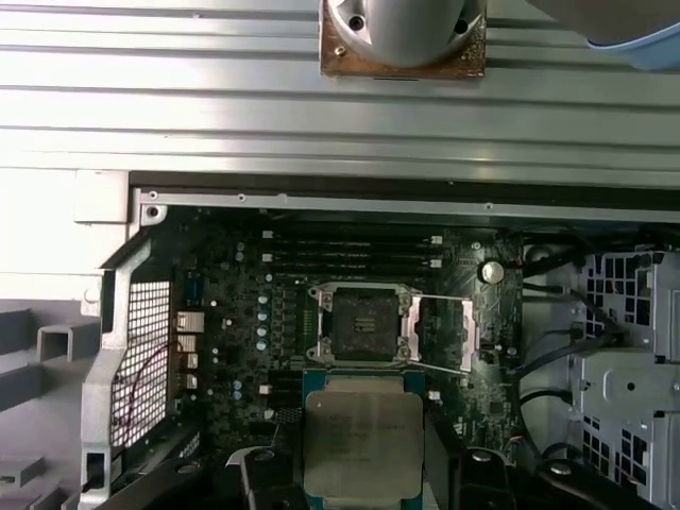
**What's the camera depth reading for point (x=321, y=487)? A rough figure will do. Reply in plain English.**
The depth is 150 mm.

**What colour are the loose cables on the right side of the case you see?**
Most of them are black.

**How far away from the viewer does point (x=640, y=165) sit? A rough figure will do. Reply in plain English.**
Estimated at 409 mm.

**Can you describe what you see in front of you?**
I'm looking down at an open computer case with a dark motherboard, cables and metal brackets inside. My gripper is holding a processor near an open socket with a metal frame. Above the case is a ridged silvery metal surface with part of a grey device mounted on it.

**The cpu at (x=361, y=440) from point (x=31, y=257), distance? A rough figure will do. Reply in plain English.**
Looks like 403 mm.

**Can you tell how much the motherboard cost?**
No, I can't tell its price from the photo.

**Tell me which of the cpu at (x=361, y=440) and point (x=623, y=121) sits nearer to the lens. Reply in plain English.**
Going with the cpu at (x=361, y=440).

